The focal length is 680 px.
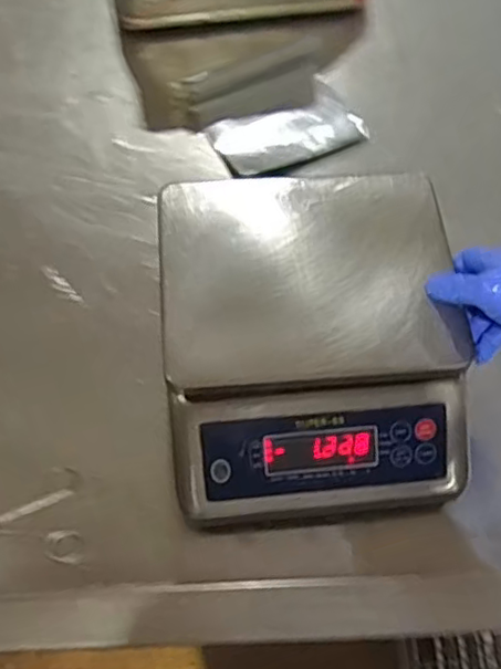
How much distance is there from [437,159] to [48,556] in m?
0.548

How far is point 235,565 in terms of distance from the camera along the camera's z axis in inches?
19.88

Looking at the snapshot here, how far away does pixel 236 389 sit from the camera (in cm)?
49.0

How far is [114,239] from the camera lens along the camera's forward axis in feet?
2.218

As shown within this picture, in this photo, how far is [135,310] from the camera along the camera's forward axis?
0.642m

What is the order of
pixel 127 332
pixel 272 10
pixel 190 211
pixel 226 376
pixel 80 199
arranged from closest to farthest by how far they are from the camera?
pixel 226 376, pixel 190 211, pixel 127 332, pixel 80 199, pixel 272 10

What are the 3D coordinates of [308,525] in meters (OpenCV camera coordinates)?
(0.047, 0.155, 0.532)

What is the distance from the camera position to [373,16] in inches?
32.46

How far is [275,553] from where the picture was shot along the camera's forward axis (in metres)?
0.515

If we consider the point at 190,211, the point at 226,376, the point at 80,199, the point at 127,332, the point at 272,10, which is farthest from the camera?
the point at 272,10

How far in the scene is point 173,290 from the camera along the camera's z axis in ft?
1.667

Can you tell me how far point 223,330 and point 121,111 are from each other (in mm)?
361

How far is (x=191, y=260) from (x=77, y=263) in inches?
7.35

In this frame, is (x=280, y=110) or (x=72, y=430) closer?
(x=72, y=430)

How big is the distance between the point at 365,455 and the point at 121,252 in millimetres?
315

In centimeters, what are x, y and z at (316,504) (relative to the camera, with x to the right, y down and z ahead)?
(5.2, 13.3, 51.2)

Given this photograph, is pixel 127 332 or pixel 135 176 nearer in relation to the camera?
pixel 127 332

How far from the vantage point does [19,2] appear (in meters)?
0.859

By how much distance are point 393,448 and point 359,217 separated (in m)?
0.184

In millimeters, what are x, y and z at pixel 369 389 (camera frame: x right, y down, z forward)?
(89, 42, 495)

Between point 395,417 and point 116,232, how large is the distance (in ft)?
1.106

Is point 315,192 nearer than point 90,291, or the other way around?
point 315,192

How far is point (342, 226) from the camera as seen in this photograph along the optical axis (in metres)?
0.544
